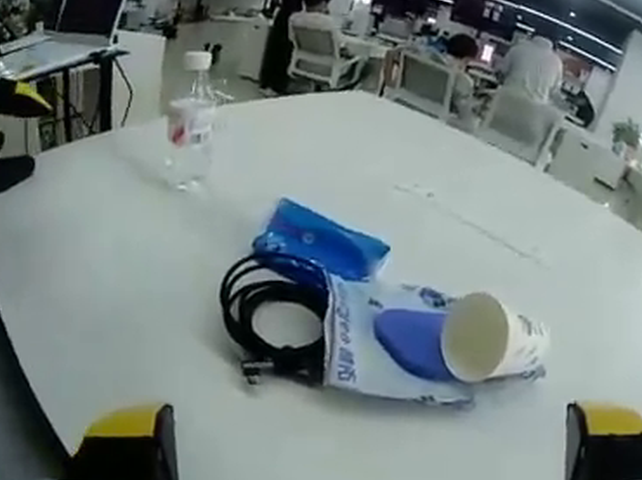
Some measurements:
Which is farther away in this picture, the surface at (306, 71) or the surface at (200, 175)?
surface at (306, 71)
What is the distance between the camera and the surface at (608, 401) in m?
0.277
Please report the distance between the lens and the surface at (87, 316). Report lengths in m.
0.270
depth of the surface at (399, 269)
Report lengths in m.
0.415
please estimate depth for the surface at (155, 447)
Report lengths in m.
0.076
Where along the depth axis is the surface at (141, 16), counting from the camera in m?
4.590
